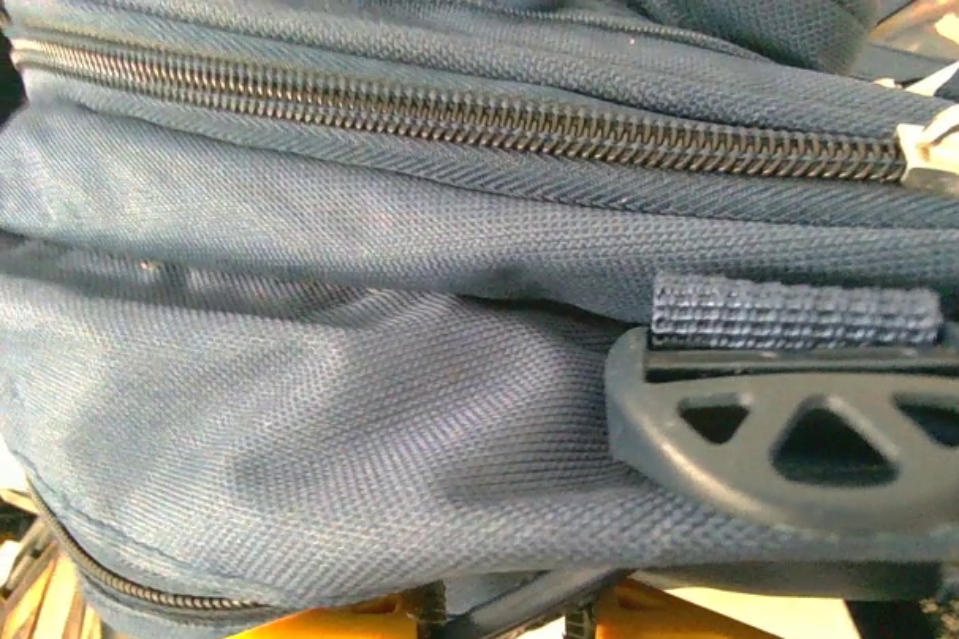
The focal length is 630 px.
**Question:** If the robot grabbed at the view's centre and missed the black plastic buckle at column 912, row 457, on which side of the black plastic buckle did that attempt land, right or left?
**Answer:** left

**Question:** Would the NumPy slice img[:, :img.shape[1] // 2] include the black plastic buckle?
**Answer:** no

